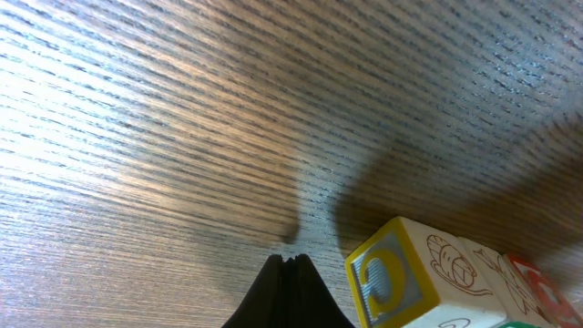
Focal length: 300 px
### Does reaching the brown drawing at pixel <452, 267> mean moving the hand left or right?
right

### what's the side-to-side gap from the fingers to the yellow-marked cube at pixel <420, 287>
right by 3.5cm

